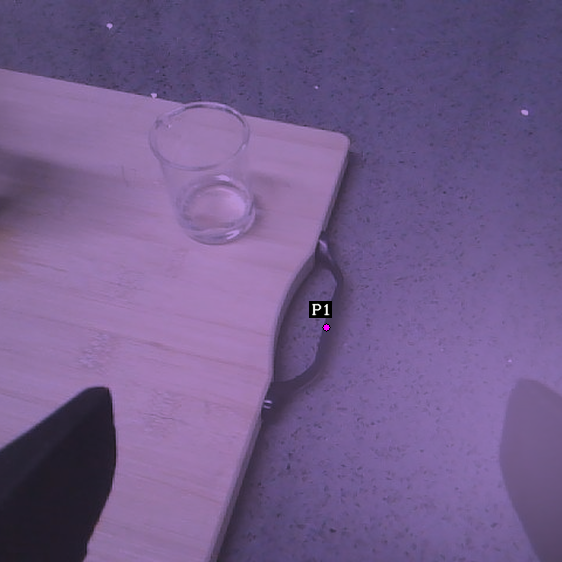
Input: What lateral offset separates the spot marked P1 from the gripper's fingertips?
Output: Right 6 millimeters
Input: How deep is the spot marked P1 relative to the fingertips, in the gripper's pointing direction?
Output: Approximately 164 millimeters
